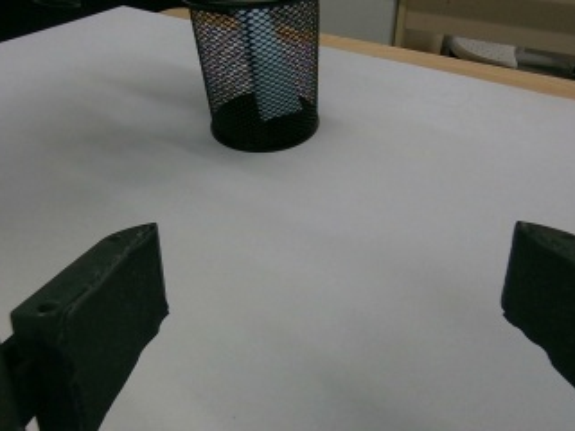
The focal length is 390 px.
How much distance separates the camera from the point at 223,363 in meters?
0.161

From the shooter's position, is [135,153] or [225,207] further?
[135,153]

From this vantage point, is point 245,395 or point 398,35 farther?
point 398,35

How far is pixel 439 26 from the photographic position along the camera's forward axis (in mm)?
1317

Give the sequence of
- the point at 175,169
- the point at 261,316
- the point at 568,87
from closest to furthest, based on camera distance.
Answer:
the point at 261,316, the point at 175,169, the point at 568,87

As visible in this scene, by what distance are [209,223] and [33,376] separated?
0.539ft

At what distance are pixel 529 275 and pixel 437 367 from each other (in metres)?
0.085

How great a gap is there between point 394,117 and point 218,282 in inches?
7.74

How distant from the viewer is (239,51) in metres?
0.230

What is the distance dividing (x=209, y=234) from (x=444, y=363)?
133 millimetres

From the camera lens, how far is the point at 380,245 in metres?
0.205

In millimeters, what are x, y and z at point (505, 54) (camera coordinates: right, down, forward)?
(963, -709, 1680)

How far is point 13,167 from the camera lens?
0.904 feet

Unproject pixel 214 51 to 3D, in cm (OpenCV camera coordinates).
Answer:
(-4.4, -10.0, 23.8)

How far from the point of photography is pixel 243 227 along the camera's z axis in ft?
0.723

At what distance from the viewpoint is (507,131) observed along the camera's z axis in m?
0.281

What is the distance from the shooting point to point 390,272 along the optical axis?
0.192 metres

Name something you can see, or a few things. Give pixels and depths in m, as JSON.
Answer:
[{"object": "blue handle", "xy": [272, 72], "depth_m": 0.241}]
